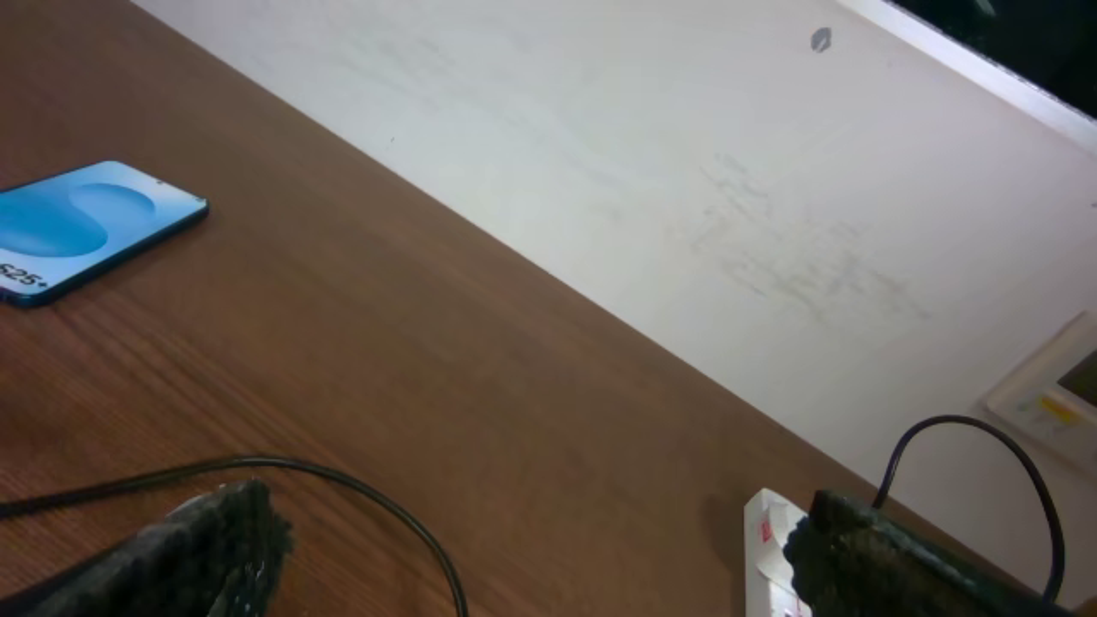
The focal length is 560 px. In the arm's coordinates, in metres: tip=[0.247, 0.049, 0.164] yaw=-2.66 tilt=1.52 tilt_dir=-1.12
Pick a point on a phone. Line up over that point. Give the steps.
Phone: at (89, 215)
Going straight down, the gripper lands: below the image
Error right in the image ~ -0.233 m
Error up in the image ~ 0.260 m
Image right, in the arm's axes = (cos(yaw), sin(yaw)) = (cos(-2.66), sin(-2.66)) = (-0.886, -0.463)
Image up, in the arm's axes = (-sin(yaw), cos(yaw)) = (0.463, -0.886)
Move = error right * image right + error up * image up = -0.233 * (-0.886, -0.463) + 0.260 * (0.463, -0.886) = (0.327, -0.122) m
Goal = tip + move = (0.247, 0.049) + (0.327, -0.122) = (0.574, -0.073) m
Length of the move = sqrt(0.327**2 + (-0.122)**2) = 0.349 m
Lined up before moving (within 0.02 m)? 0.349 >= 0.02, so no
